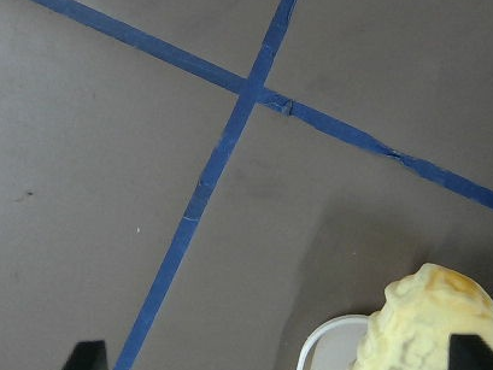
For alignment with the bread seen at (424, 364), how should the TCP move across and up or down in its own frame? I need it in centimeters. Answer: right: 8.7 cm / down: 6.8 cm
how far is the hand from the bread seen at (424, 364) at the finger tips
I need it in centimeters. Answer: 16.4 cm
